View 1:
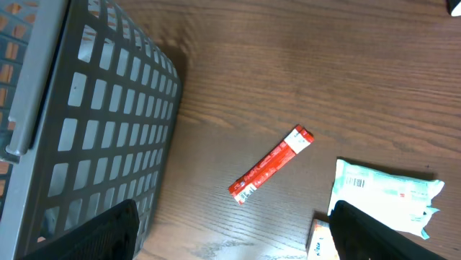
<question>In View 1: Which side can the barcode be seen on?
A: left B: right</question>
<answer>B</answer>
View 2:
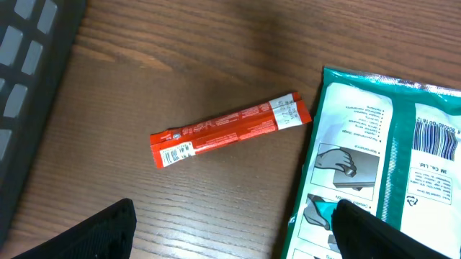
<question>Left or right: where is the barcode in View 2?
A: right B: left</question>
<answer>A</answer>
